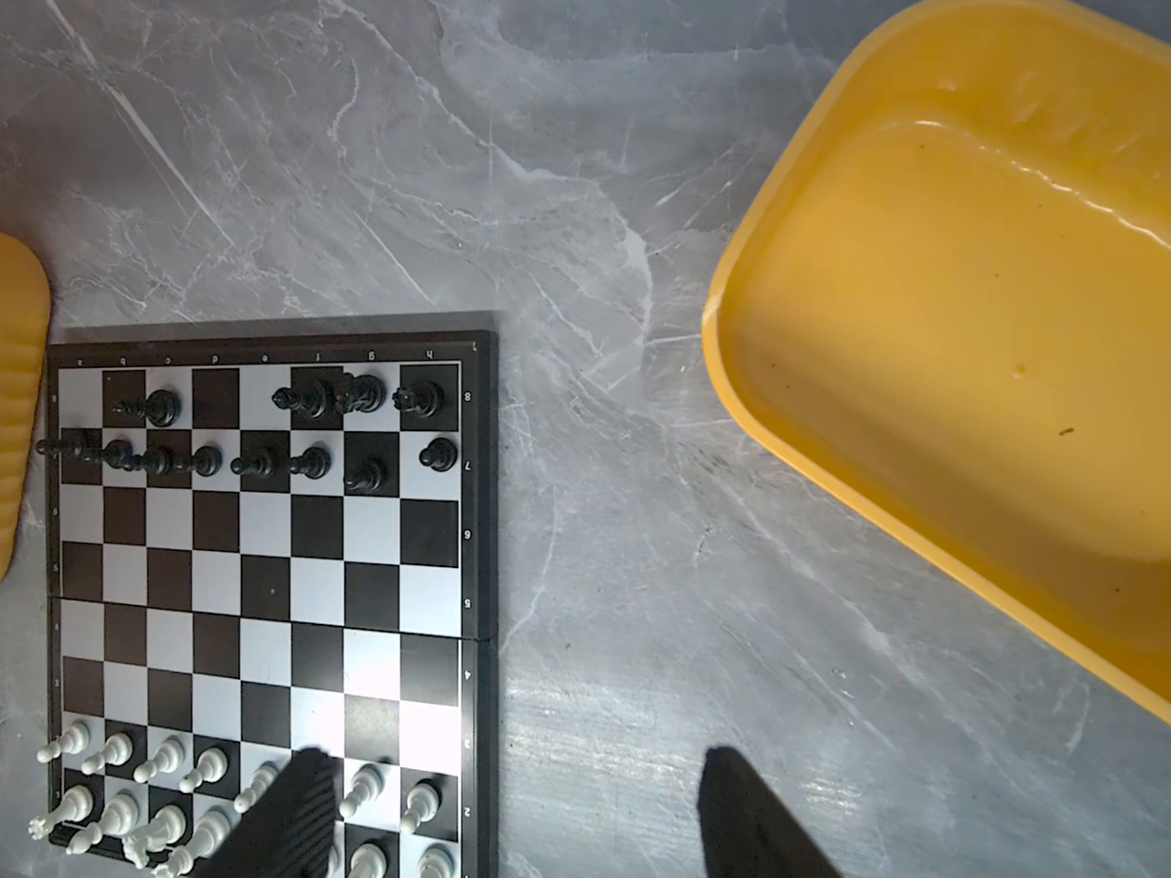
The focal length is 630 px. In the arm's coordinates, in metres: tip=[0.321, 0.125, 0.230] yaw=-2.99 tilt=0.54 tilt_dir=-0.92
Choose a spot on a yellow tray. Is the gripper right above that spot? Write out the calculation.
Yellow tray: at (1066, 317)
Where the gripper would land: (633, 534)
Gap right in the picture ≈ 0.175 m
Gap up in the picture ≈ 0.091 m
Picture right, in the arm's axes = (cos(yaw), sin(yaw)) = (cos(-2.99), sin(-2.99)) = (-0.989, -0.151)
Picture up, in the arm's axes = (-sin(yaw), cos(yaw)) = (0.151, -0.989)
Move = gap right × picture right + gap up × picture up = 0.175 × (-0.989, -0.151) + 0.091 × (0.151, -0.989) = (-0.159, -0.116) m
New position = tip + move = (0.321, 0.125) + (-0.159, -0.116) = (0.162, 0.009) m
Length of the move = √((-0.159)² + (-0.116)²) = 0.197 m
Lined up (within 0.02 m)? 0.197 ≥ 0.02, so no
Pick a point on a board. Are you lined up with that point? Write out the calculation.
Board: at (271, 615)
Where the gripper would land: (633, 534)
Gap right in the picture ≈ -0.191 m
Gap up in the picture ≈ -0.047 m
Picture right, in the arm's axes = (cos(yaw), sin(yaw)) = (cos(-2.99), sin(-2.99)) = (-0.989, -0.151)
Picture up, in the arm's axes = (-sin(yaw), cos(yaw)) = (0.151, -0.989)
Move = gap right × picture right + gap up × picture up = -0.191 × (-0.989, -0.151) + (-0.047) × (0.151, -0.989) = (0.182, 0.075) m
New position = tip + move = (0.321, 0.125) + (0.182, 0.075) = (0.503, 0.200) m
Length of the move = √(0.182² + 0.075²) = 0.197 m
Lined up (within 0.02 m)? 0.197 ≥ 0.02, so no
